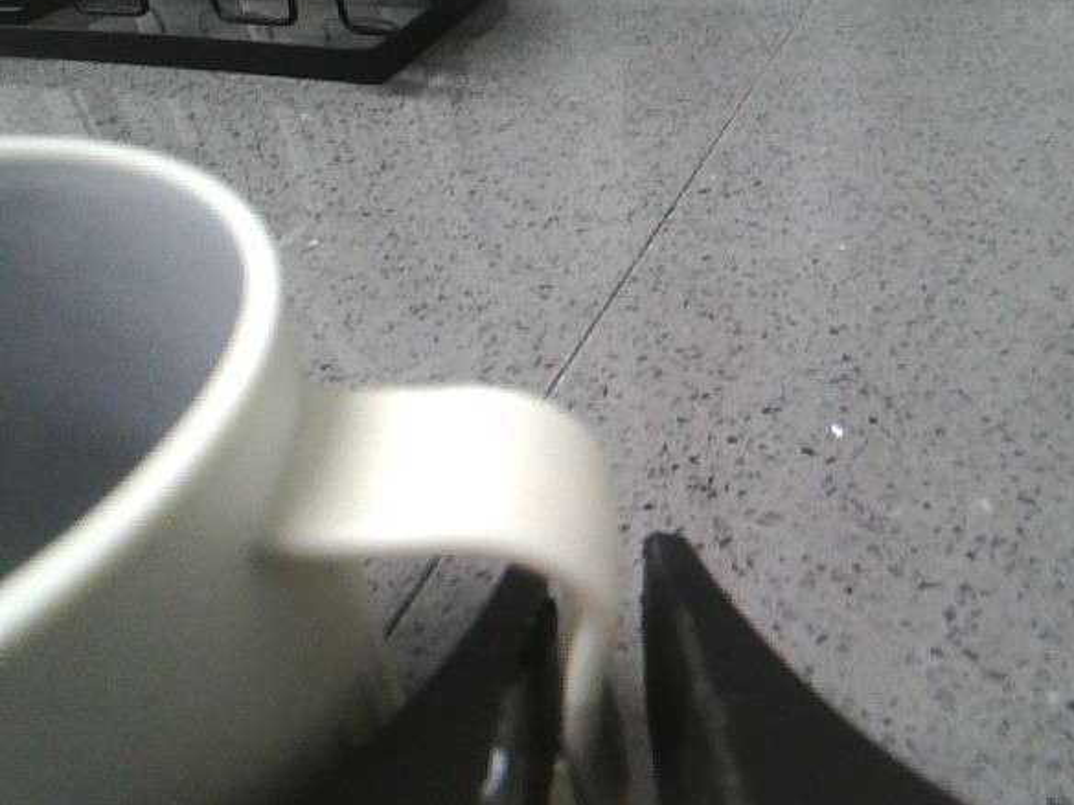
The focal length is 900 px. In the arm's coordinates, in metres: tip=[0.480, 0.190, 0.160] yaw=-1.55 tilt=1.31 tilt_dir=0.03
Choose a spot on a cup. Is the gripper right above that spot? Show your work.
Cup: pixel (197, 500)
Spot straight below the gripper: (621, 753)
Offset right in the picture ≈ -0.023 m
Offset up in the picture ≈ -0.035 m, ignoring height (the point only appears above the landing spot because of the viewpoint)
Picture right, in the arm's axes = (cos(yaw), sin(yaw)) = (cos(-1.55), sin(-1.55)) = (0.021, -1.000)
Picture up, in the arm's axes = (-sin(yaw), cos(yaw)) = (1.000, 0.021)
Move = offset right * picture right + offset up * picture up = -0.023 * (0.021, -1.000) + (-0.035) * (1.000, 0.021) = (-0.035, 0.022) m
New position = tip + move = (0.480, 0.190) + (-0.035, 0.022) = (0.445, 0.212) m
Distance to move = sqrt((-0.035)^2 + 0.022^2) = 0.041 m
Lined up (within 0.02 m)? 0.041 >= 0.02, so no
